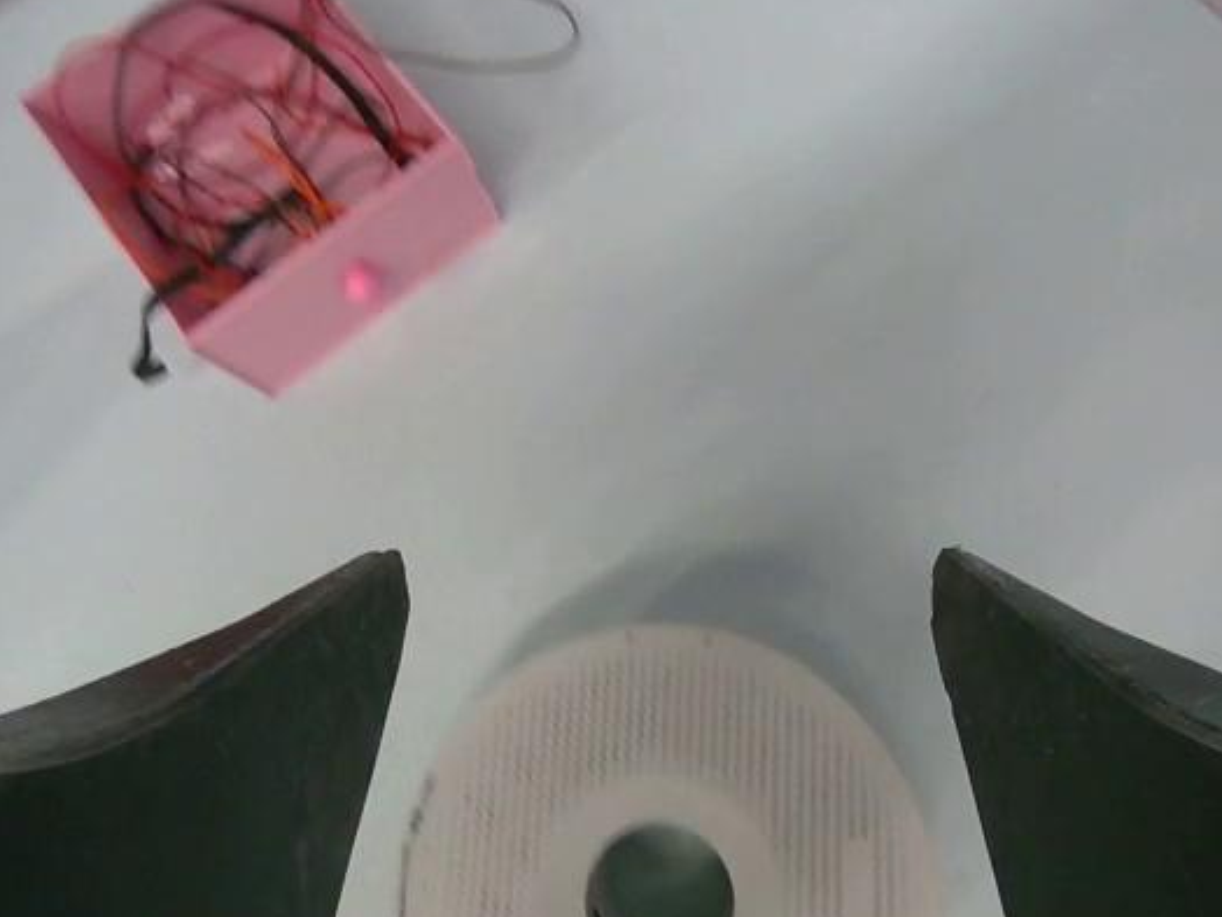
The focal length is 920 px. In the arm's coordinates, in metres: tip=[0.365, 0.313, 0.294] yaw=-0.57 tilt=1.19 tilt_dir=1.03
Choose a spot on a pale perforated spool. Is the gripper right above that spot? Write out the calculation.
Pale perforated spool: pixel (649, 724)
Going straight down, the gripper lands at: (712, 658)
Gap right in the picture ≈ -0.023 m
Gap up in the picture ≈ -0.025 m
Picture right, in the arm's axes = (cos(yaw), sin(yaw)) = (cos(-0.57), sin(-0.57)) = (0.842, -0.540)
Picture up, in the arm's axes = (-sin(yaw), cos(yaw)) = (0.540, 0.842)
Move = gap right × picture right + gap up × picture up = -0.023 × (0.842, -0.540) + (-0.025) × (0.540, 0.842) = (-0.033, -0.009) m
Goal = tip + move = (0.365, 0.313) + (-0.033, -0.009) = (0.332, 0.304) m
Length of the move = √((-0.033)² + (-0.009)²) = 0.034 m
Lined up (within 0.02 m)? 0.034 ≥ 0.02, so no
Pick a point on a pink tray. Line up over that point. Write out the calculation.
Pink tray: pixel (411, 218)
Going straight down, the gripper lands at: (712, 658)
Gap right in the picture ≈ -0.137 m
Gap up in the picture ≈ 0.203 m
Picture right, in the arm's axes = (cos(yaw), sin(yaw)) = (cos(-0.57), sin(-0.57)) = (0.842, -0.540)
Picture up, in the arm's axes = (-sin(yaw), cos(yaw)) = (0.540, 0.842)
Move = gap right × picture right + gap up × picture up = -0.137 × (0.842, -0.540) + 0.203 × (0.540, 0.842) = (-0.006, 0.245) m
Goal = tip + move = (0.365, 0.313) + (-0.006, 0.245) = (0.359, 0.558) m
Length of the move = √((-0.006)² + 0.245²) = 0.245 m
Already lined up (within 0.02 m)? 0.245 ≥ 0.02, so no
